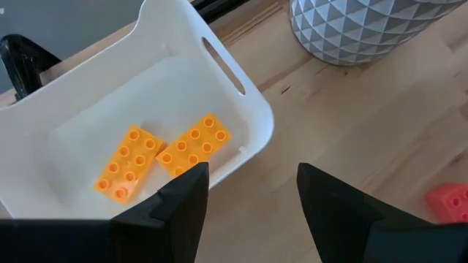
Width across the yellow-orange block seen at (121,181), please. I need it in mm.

33 millimetres

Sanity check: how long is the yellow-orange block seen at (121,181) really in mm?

63 millimetres

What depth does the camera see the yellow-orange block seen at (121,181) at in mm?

202 millimetres

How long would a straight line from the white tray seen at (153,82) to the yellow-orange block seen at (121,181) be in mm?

101 millimetres

